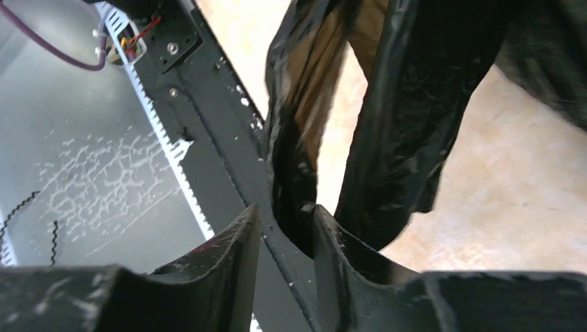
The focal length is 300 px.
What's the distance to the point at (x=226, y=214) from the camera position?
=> 34 cm
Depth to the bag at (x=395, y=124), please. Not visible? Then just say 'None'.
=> 12 cm
